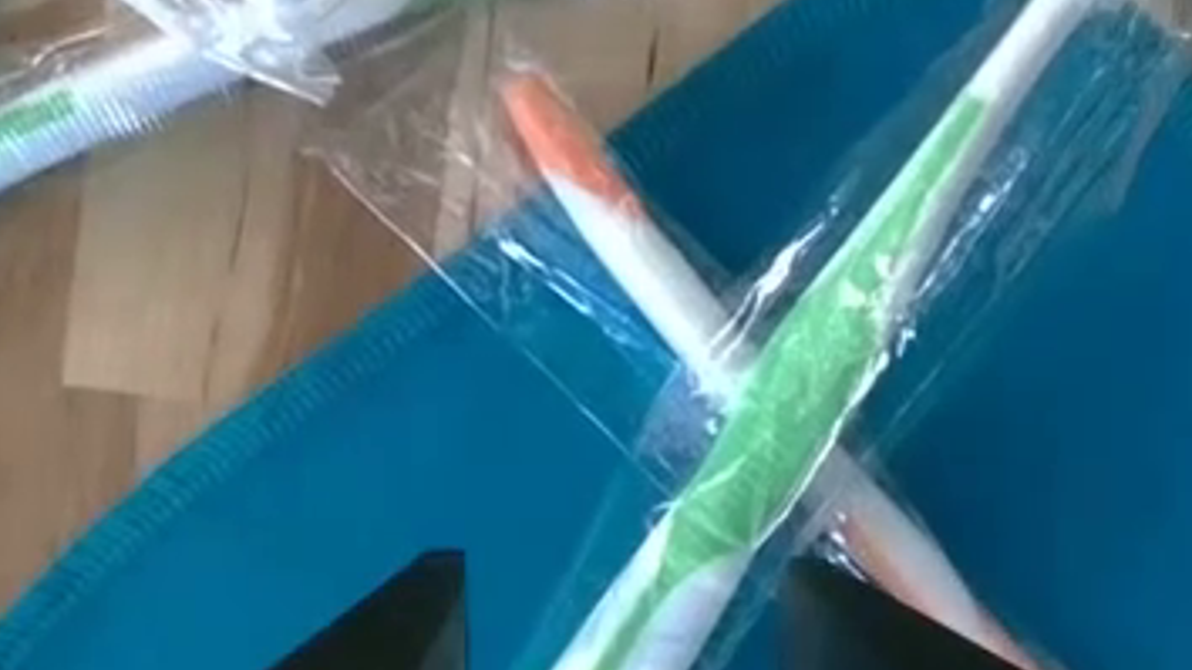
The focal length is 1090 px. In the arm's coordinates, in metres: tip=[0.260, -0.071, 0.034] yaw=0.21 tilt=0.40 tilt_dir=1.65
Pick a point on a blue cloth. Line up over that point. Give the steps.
Blue cloth: pixel (1129, 493)
Spot straight below the gripper: (607, 606)
Gap right in the image ≈ 0.068 m
Gap up in the image ≈ 0.013 m
Image right, in the arm's axes = (cos(yaw), sin(yaw)) = (cos(0.21), sin(0.21)) = (0.978, 0.208)
Image up, in the arm's axes = (-sin(yaw), cos(yaw)) = (-0.208, 0.978)
Move = gap right · image right + gap up · image up = 0.068 · (0.978, 0.208) + 0.013 · (-0.208, 0.978) = (0.064, 0.027) m
New position = tip + move = (0.260, -0.071) + (0.064, 0.027) = (0.324, -0.044) m
Length of the move = √(0.064² + 0.027²) = 0.069 m
Lined up before moving (within 0.02 m)? 0.069 ≥ 0.02, so no
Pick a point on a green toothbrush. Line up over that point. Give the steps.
Green toothbrush: pixel (792, 425)
Spot straight below the gripper: (607, 606)
Gap right in the image ≈ 0.020 m
Gap up in the image ≈ 0.020 m
Image right, in the arm's axes = (cos(yaw), sin(yaw)) = (cos(0.21), sin(0.21)) = (0.978, 0.208)
Image up, in the arm's axes = (-sin(yaw), cos(yaw)) = (-0.208, 0.978)
Move = gap right · image right + gap up · image up = 0.020 · (0.978, 0.208) + 0.020 · (-0.208, 0.978) = (0.015, 0.024) m
New position = tip + move = (0.260, -0.071) + (0.015, 0.024) = (0.275, -0.047) m
Length of the move = √(0.015² + 0.024²) = 0.028 m
Lined up before moving (within 0.02 m)? 0.028 ≥ 0.02, so no
